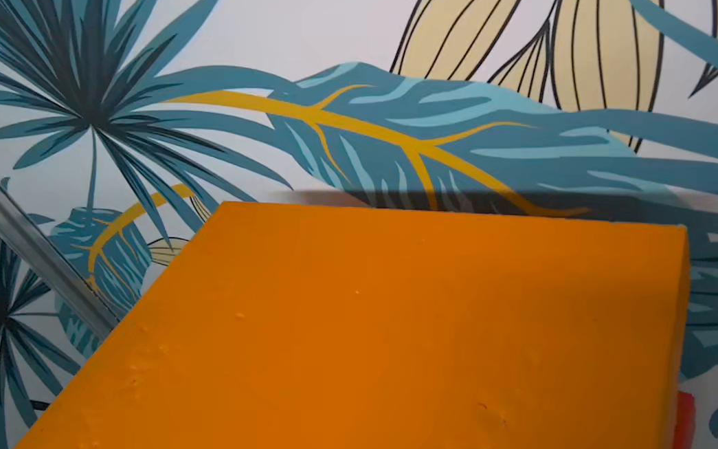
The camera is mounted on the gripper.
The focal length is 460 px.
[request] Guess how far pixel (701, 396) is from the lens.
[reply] 14.1 inches
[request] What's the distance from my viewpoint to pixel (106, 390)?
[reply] 12.0 inches
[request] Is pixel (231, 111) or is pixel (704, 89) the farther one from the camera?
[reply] pixel (231, 111)
